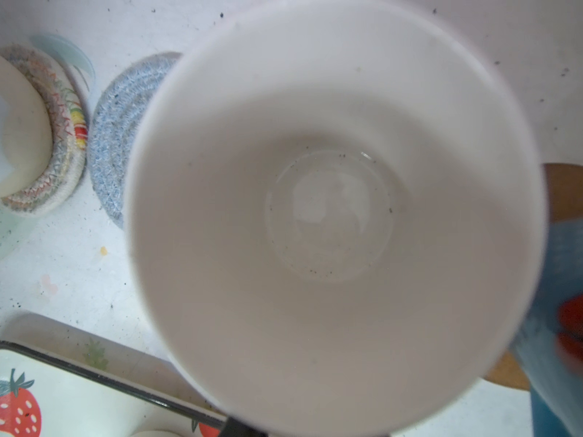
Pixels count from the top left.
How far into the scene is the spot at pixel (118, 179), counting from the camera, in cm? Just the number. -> 16.7
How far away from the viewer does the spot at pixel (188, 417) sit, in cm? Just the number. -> 15.9
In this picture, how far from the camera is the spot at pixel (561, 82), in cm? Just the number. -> 11.9
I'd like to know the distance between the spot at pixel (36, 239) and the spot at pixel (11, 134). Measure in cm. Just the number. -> 8.2
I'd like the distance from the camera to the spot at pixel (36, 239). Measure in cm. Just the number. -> 19.3
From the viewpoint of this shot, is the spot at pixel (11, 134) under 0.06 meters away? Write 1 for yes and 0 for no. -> 0
